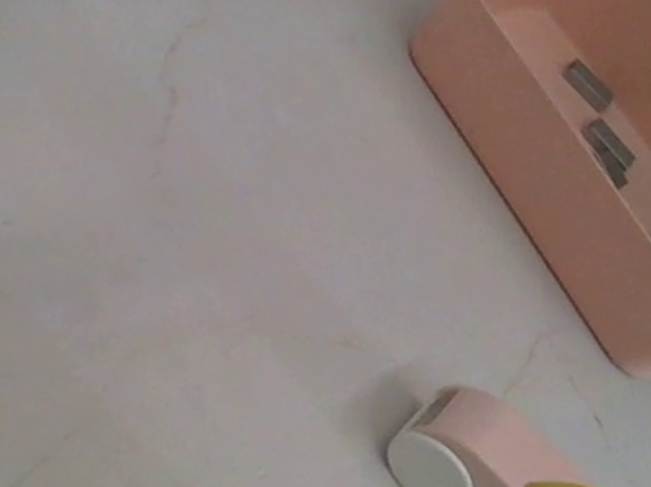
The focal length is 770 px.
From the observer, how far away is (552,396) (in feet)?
0.92

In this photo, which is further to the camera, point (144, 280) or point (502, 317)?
point (502, 317)

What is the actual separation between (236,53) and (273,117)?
1.08 inches

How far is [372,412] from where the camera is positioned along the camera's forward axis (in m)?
0.23

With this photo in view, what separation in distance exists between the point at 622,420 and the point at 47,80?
23.5 centimetres

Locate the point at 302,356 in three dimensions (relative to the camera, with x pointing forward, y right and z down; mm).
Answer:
(230, -7, 34)

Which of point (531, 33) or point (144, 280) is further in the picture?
point (531, 33)

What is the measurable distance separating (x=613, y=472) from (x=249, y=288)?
0.15 metres

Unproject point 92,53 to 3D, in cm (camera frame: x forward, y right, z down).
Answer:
(23.5, -7.4, -6.1)

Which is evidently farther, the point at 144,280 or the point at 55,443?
the point at 144,280

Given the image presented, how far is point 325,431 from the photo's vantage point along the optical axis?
0.22 metres

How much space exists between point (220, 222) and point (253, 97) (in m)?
0.05

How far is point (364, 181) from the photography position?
0.909ft

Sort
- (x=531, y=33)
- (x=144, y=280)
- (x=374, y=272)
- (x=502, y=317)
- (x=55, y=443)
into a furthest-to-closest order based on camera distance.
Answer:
(x=531, y=33) > (x=502, y=317) > (x=374, y=272) > (x=144, y=280) > (x=55, y=443)

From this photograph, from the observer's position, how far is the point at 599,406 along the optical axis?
292 millimetres

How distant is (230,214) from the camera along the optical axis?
238 millimetres

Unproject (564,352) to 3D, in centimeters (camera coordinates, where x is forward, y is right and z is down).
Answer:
(29.5, 8.7, 4.0)

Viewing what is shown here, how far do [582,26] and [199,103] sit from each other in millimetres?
225

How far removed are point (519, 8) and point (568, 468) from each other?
0.24 metres

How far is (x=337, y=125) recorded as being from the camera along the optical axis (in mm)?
282

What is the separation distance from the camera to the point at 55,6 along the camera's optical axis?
0.773 feet

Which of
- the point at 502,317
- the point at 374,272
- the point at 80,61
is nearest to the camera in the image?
the point at 80,61

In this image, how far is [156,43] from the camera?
25.2 centimetres
